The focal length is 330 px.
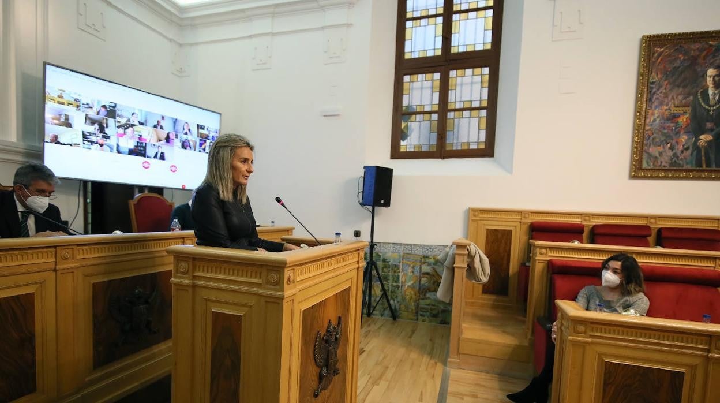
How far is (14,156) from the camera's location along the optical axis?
9.66 feet

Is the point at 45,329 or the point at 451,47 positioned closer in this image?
the point at 45,329

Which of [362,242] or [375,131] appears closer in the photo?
[362,242]

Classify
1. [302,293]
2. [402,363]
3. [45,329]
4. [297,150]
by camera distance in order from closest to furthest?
1. [302,293]
2. [45,329]
3. [402,363]
4. [297,150]

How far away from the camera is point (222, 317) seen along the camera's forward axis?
49.5 inches

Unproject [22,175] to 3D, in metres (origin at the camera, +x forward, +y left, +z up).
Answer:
(2.05, 2.08, 0.16)

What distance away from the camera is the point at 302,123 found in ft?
14.5

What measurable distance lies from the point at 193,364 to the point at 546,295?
8.19 ft

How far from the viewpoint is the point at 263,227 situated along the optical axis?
9.90 feet

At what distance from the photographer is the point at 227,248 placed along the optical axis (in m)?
1.32

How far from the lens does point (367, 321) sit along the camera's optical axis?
3877 millimetres

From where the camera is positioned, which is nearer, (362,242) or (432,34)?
(362,242)

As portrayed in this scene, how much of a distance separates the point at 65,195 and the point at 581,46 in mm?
5587

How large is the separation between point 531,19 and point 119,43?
15.7ft

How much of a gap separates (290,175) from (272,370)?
3473 mm

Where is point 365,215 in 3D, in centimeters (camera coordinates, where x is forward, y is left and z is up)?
(416, -7, -18)

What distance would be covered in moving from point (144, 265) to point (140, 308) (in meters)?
0.26

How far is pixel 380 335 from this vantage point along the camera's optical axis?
3.45 metres

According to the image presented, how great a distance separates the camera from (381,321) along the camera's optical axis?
3898mm

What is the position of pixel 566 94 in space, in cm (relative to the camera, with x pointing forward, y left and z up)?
(361, -225, 116)

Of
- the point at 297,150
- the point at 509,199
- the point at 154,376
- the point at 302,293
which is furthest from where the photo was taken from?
the point at 297,150

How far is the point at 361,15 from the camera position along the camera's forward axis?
4164 mm

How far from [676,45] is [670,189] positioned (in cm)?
145
